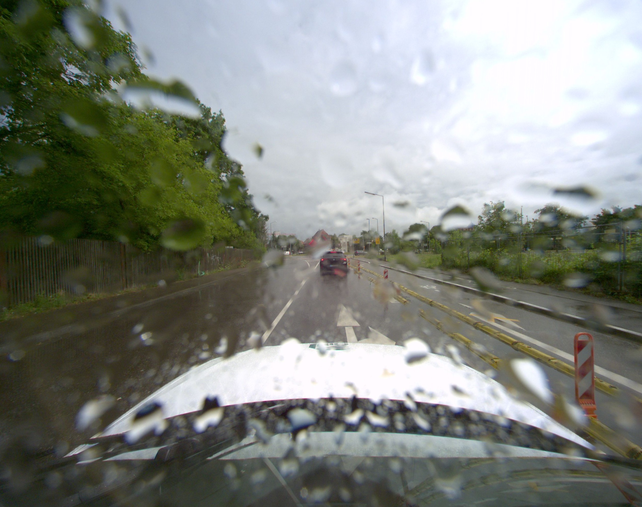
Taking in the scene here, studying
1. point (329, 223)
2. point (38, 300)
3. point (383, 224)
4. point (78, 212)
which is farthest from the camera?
point (329, 223)

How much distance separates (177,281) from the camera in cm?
1310

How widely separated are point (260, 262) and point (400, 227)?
21.4m

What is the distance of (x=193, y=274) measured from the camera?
1558 centimetres

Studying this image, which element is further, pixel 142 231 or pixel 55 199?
pixel 142 231

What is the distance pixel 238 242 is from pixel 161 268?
28.6m

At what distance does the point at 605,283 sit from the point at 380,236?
25637 millimetres

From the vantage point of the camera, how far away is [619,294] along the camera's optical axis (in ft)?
20.6

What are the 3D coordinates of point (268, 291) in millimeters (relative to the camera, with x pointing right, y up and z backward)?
(-2250, -1556, -9468)

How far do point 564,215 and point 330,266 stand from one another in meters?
55.0

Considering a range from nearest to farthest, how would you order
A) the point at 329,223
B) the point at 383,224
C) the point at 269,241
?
the point at 383,224 < the point at 269,241 < the point at 329,223

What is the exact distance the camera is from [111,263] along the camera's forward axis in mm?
9444

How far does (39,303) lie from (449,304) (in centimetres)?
1115

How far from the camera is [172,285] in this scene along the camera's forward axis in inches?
459

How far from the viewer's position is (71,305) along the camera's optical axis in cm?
720

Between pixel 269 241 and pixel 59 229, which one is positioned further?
pixel 269 241

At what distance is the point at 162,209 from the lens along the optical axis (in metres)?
9.51

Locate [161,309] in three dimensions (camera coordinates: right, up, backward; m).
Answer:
(-8.54, -2.94, -12.51)

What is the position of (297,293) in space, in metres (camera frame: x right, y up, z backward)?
(-1.04, -1.48, -8.74)

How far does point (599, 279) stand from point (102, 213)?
1927 centimetres

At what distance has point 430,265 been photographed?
17.7 meters

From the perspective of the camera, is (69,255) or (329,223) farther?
(329,223)

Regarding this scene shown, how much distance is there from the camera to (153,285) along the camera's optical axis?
1127 cm
